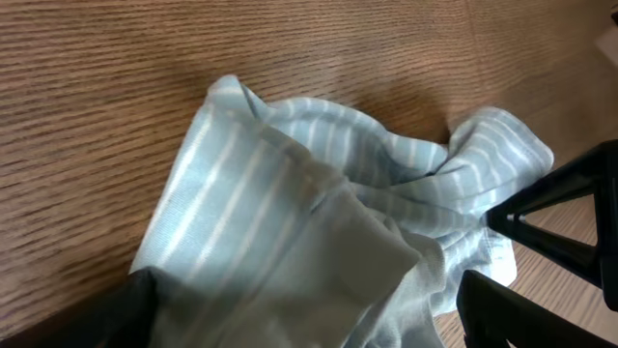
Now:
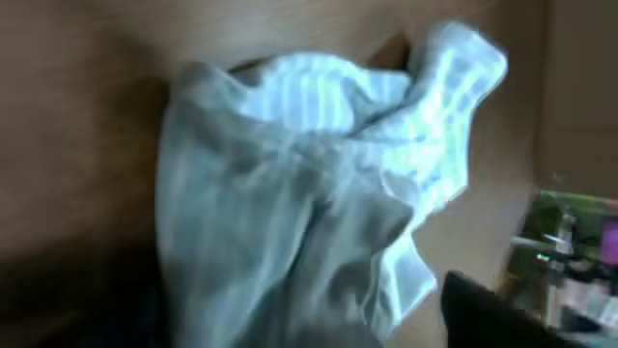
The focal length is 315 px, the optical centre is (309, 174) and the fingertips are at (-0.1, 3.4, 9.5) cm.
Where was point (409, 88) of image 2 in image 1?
[444, 161]
